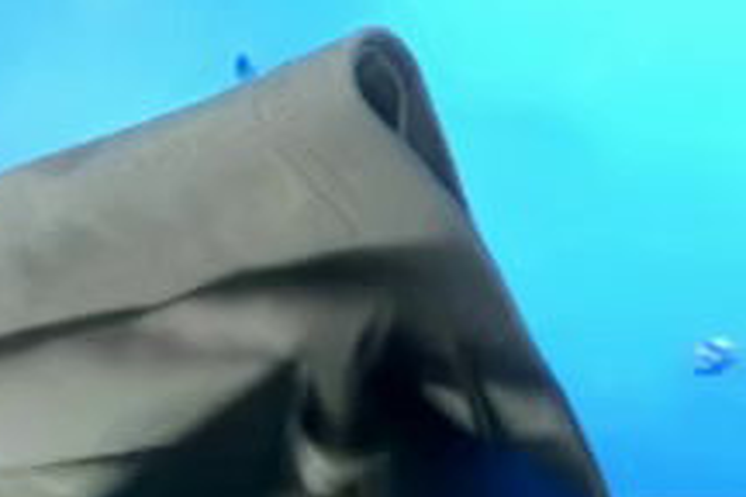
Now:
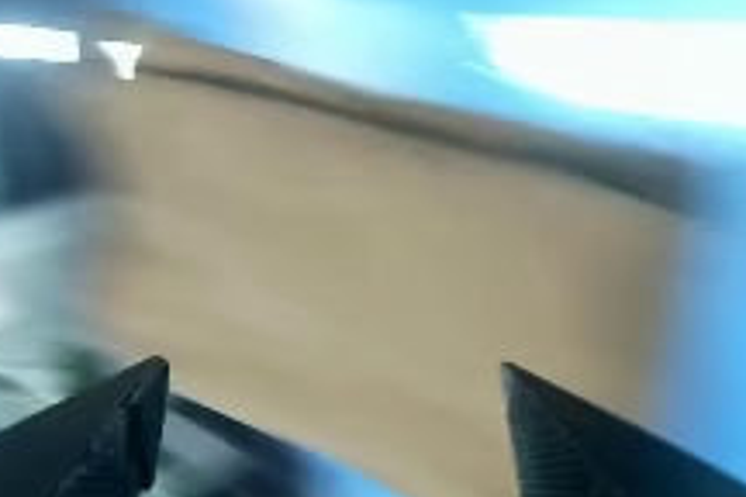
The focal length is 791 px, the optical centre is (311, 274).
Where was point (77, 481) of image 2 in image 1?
on the gripper
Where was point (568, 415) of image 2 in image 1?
on the gripper
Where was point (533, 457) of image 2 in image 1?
on the gripper
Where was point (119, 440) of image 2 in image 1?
on the gripper
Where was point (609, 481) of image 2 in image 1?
on the gripper
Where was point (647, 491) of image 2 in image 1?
on the gripper
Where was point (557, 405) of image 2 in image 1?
on the gripper
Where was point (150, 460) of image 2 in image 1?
on the gripper
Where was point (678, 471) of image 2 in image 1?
on the gripper
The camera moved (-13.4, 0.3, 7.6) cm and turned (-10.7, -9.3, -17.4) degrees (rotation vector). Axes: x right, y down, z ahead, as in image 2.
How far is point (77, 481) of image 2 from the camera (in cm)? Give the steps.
Same point in image 1: it moves with the camera, so can't triangulate
Estimated depth ≈ 12.4 cm
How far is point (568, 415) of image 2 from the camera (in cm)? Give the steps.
Same point in image 1: it moves with the camera, so can't triangulate
Estimated depth ≈ 13.4 cm
